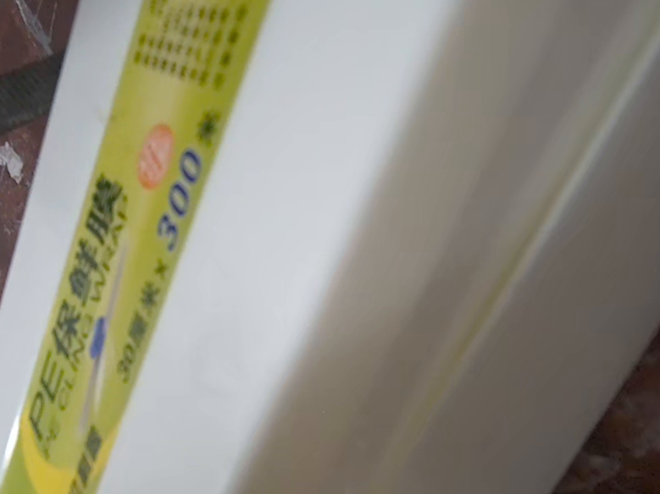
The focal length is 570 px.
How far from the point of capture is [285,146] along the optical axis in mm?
60

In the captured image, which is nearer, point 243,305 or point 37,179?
point 243,305

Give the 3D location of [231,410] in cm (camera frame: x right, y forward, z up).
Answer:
(-1.0, 5.8, -1.6)

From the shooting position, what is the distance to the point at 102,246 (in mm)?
74

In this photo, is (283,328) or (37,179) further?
(37,179)

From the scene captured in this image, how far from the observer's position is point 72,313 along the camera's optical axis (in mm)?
76

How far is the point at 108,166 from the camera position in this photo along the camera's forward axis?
76 millimetres

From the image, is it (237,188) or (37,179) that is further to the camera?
(37,179)

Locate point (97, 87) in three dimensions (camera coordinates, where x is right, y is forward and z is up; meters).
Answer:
(-0.034, 0.081, 0.022)

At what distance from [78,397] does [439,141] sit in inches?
2.11

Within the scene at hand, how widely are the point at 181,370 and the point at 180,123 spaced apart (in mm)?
28

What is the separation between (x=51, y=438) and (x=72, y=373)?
0.010 m

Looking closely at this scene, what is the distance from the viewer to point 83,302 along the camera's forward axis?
0.246 feet

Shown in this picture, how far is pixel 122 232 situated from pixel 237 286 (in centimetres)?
2.2

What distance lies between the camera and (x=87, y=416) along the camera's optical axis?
7.1cm

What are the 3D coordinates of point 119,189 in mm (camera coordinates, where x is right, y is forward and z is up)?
(-28, 74, 7)

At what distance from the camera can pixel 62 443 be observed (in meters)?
0.073

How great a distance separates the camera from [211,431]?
5.9 cm

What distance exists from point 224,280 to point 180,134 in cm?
1.9

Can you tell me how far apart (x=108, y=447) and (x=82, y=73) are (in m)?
0.053

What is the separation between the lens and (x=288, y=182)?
0.059 meters
